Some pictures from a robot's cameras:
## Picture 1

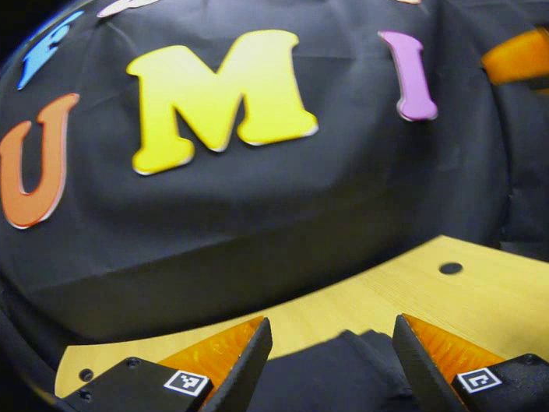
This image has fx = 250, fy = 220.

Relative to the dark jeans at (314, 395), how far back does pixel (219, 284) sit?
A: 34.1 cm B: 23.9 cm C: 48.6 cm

B

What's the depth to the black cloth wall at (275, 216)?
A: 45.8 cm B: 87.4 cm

A

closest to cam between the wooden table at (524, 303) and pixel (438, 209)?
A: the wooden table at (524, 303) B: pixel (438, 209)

A

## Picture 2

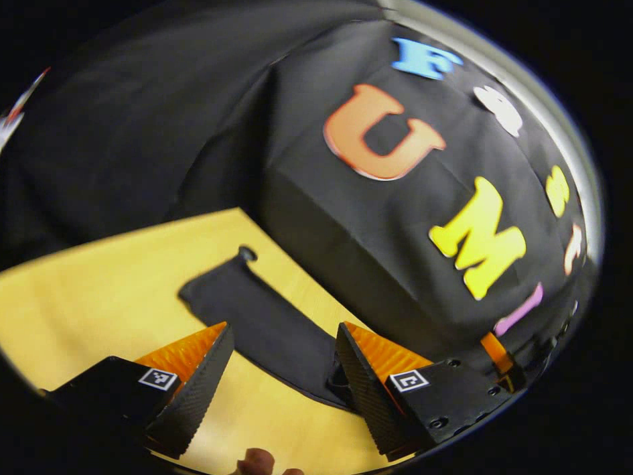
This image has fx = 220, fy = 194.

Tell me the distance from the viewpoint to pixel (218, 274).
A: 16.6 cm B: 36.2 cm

B

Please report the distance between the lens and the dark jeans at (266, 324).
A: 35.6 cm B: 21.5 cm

A

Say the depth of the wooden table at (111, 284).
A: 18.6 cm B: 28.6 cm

A

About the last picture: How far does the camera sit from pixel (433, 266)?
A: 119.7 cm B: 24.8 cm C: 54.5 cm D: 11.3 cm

C

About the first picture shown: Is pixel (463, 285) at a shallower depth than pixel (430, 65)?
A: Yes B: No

A

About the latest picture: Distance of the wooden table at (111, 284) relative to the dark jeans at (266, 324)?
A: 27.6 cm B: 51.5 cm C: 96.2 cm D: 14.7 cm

A

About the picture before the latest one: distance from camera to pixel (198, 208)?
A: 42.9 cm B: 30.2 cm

A

